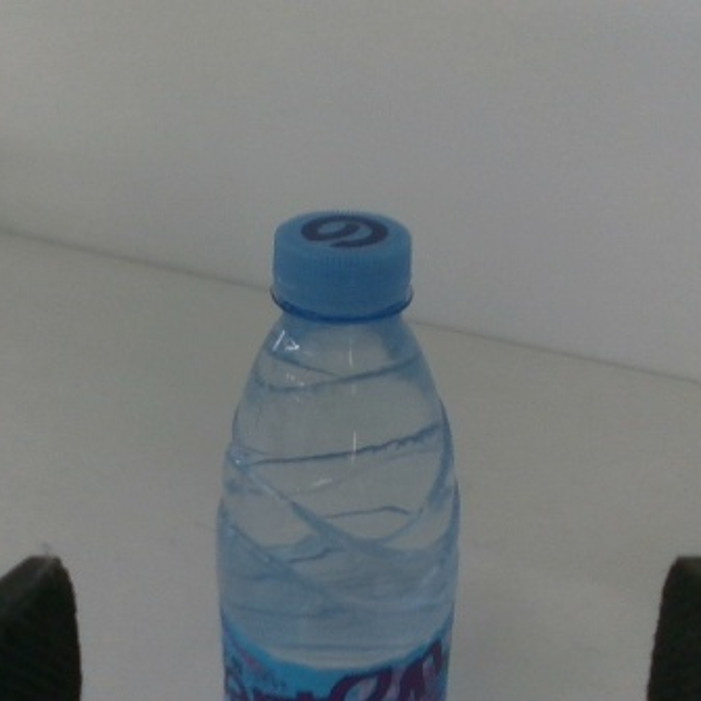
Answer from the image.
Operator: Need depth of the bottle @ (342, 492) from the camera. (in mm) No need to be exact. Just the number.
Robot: 220
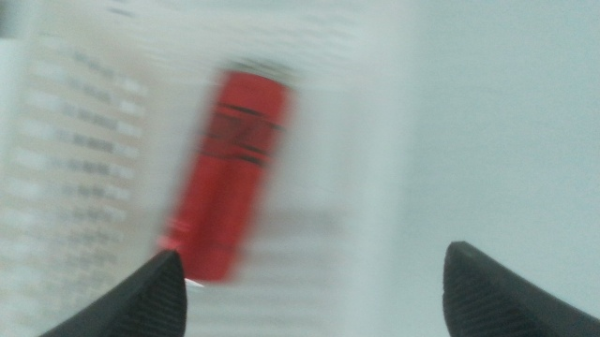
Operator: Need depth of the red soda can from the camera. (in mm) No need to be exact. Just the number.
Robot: 270
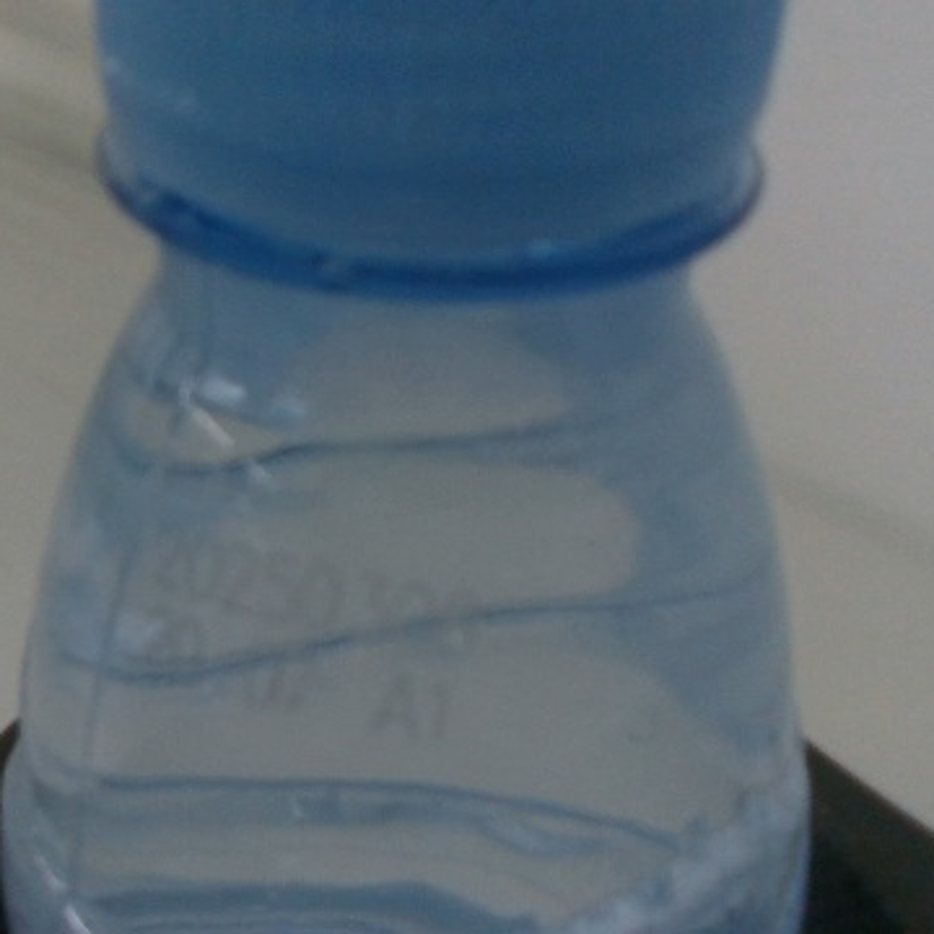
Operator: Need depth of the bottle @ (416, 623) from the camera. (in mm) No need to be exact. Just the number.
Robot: 297
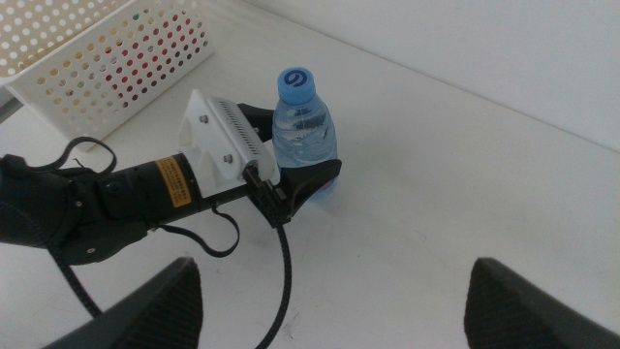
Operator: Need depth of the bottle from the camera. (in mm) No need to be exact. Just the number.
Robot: 397
